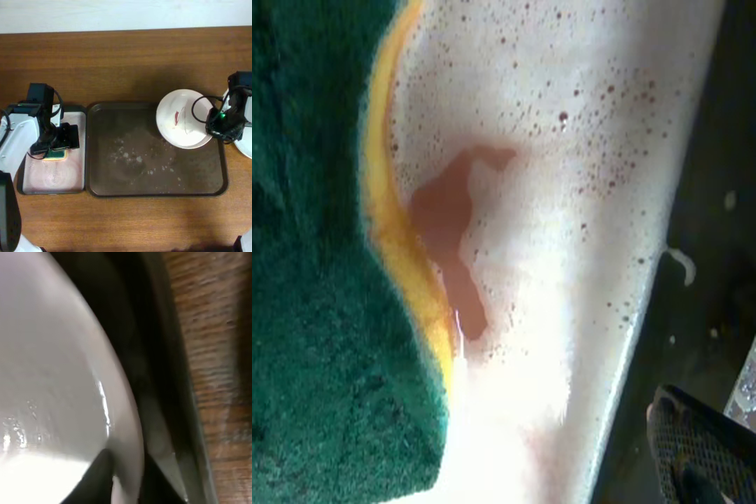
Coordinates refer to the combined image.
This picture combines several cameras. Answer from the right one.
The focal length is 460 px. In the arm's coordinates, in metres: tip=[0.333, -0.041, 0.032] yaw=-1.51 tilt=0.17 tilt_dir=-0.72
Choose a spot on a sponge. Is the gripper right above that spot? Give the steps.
Sponge: at (266, 210)
Going straight down, the gripper lands at: (441, 385)
Offset right in the picture ≈ -0.032 m
Offset up in the picture ≈ 0.043 m
Picture right, in the arm's axes = (cos(yaw), sin(yaw)) = (cos(-1.51), sin(-1.51)) = (0.061, -0.998)
Picture up, in the arm's axes = (-sin(yaw), cos(yaw)) = (0.998, 0.061)
Move = offset right × picture right + offset up × picture up = -0.032 × (0.061, -0.998) + 0.043 × (0.998, 0.061) = (0.041, 0.035) m
Target = tip + move = (0.333, -0.041) + (0.041, 0.035) = (0.374, -0.006) m
Length of the move = √(0.041² + 0.035²) = 0.054 m
Lined up (within 0.02 m)? 0.054 ≥ 0.02, so no
